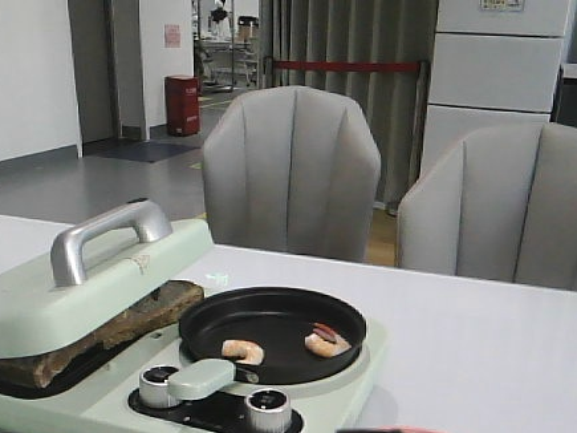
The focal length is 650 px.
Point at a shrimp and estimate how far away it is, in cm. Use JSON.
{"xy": [248, 352], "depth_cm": 55.0}
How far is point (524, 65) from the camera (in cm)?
298.7
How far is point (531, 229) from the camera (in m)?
1.321
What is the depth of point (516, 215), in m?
1.331
